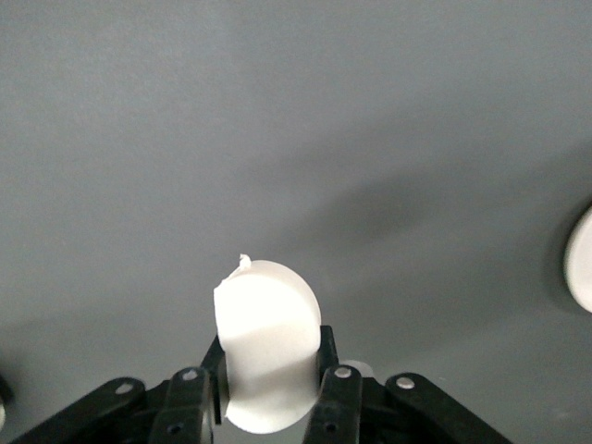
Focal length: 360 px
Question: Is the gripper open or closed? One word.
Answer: Closed

Question: Are the camera and point column 72, row 43 more than 700 millimetres apart? True or false?
Answer: false

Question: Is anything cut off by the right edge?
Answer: Yes, a pale rounded object.

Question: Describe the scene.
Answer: Two black gripper fingers with visible screws hold a smooth, off-white rounded object that has a small nub at its top. Behind it is a plain grey surface with soft shadows. Another pale rounded object is partly visible at the right edge.

Question: Next: point column 265, row 163 or the small off-white half-round bun @ column 267, row 343, which is closer to the camera?
Answer: the small off-white half-round bun @ column 267, row 343

